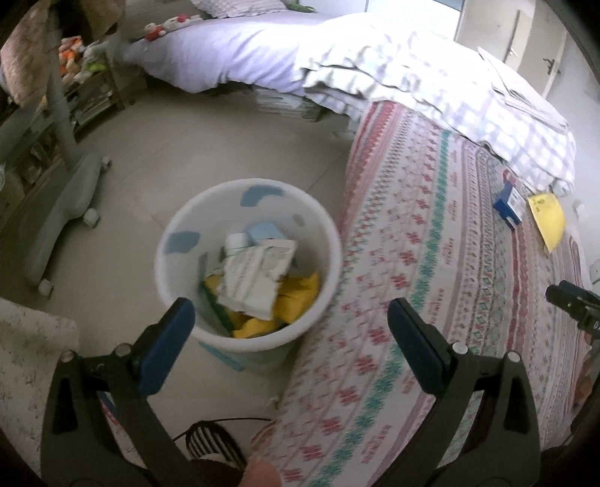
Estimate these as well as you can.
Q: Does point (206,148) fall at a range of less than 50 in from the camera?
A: Yes.
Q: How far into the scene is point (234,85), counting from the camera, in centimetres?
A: Measured from the camera, point (234,85) is 90.0 cm away.
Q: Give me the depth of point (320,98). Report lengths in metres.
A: From the viewpoint of this photo, point (320,98) is 0.489 m away.
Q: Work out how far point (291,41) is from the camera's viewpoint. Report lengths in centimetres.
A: From the viewpoint of this photo, point (291,41) is 44.7 cm away.
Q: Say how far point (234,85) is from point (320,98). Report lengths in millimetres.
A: The distance of point (234,85) from point (320,98) is about 651 mm.
